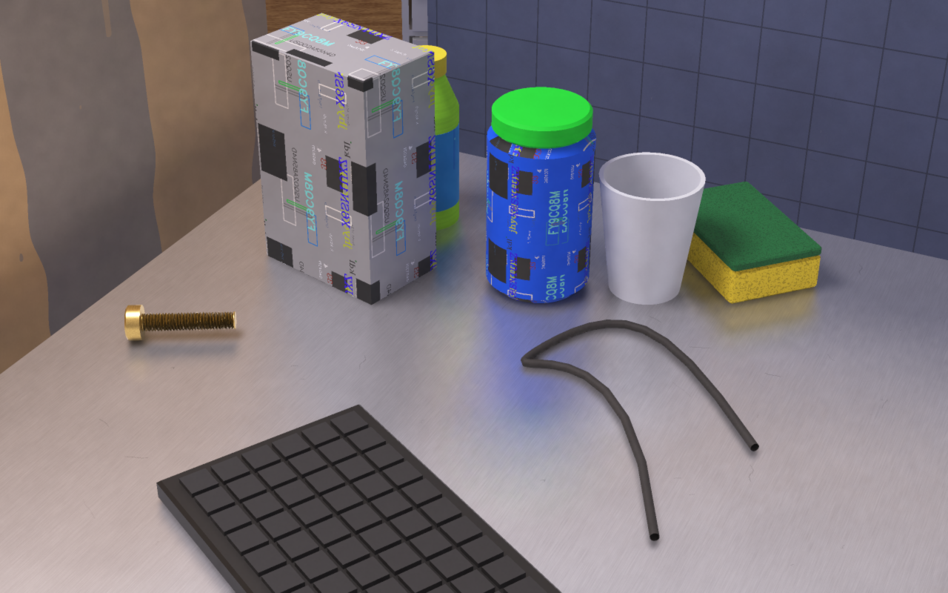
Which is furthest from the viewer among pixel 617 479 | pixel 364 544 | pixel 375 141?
pixel 375 141

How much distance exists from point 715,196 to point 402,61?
261 millimetres

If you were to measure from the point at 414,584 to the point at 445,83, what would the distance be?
41.9 centimetres

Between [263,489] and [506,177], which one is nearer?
[263,489]

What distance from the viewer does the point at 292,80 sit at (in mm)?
974

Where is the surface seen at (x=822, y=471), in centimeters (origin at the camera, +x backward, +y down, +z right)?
(-86.6, 9.9, 19.8)

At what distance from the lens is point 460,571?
769 millimetres

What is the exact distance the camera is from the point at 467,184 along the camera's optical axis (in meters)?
1.165

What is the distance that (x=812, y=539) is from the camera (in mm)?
816

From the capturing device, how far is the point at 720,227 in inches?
41.06

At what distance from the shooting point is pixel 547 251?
991mm

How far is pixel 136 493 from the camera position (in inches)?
33.34

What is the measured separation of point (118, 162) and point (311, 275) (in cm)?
18.3

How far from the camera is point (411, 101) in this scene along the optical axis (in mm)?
973

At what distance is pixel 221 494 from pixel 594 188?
450mm

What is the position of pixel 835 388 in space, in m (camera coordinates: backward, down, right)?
(-0.936, 0.056, 0.222)

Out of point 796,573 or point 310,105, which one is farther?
point 310,105
